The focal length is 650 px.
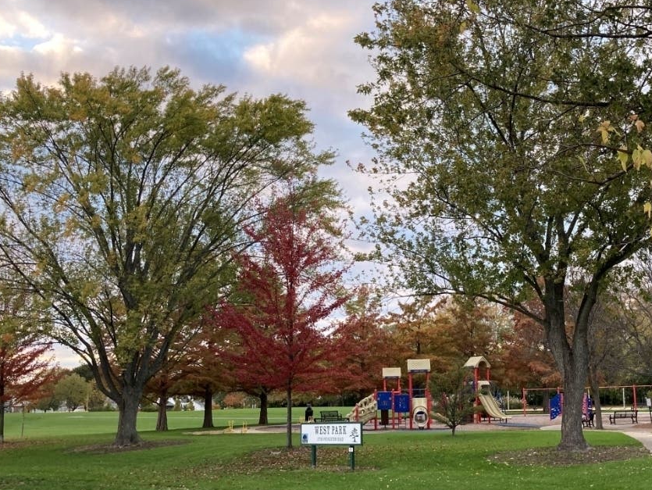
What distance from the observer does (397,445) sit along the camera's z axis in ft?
70.9

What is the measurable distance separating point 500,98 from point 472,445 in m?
10.8

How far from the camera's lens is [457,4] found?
11.5m

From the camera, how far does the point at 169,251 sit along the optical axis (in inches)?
999

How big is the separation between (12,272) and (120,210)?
4.58 metres

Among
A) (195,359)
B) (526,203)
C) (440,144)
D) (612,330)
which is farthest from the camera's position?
(195,359)

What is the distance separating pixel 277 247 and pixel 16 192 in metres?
11.5

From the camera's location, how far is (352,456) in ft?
53.3

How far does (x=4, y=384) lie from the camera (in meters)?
31.0

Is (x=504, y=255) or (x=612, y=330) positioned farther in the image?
(x=612, y=330)

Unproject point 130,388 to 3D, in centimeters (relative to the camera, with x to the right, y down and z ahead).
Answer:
(-771, 568, 2581)

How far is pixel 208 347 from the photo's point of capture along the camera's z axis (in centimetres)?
3249

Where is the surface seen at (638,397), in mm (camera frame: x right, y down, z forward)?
(29921, 14588, 62281)

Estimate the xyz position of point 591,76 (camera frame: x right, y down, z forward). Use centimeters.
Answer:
(409, -259, 1006)

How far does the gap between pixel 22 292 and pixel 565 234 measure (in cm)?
1884

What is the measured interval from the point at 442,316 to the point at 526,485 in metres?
31.7

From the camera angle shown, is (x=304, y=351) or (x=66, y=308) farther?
(x=66, y=308)

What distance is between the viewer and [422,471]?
50.0 feet

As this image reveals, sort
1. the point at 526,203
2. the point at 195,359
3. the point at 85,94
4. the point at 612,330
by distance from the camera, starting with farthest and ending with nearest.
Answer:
the point at 195,359
the point at 612,330
the point at 85,94
the point at 526,203

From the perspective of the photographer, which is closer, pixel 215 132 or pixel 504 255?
pixel 504 255

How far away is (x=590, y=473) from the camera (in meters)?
13.3

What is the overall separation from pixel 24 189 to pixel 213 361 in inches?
537

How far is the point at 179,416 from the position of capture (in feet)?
233
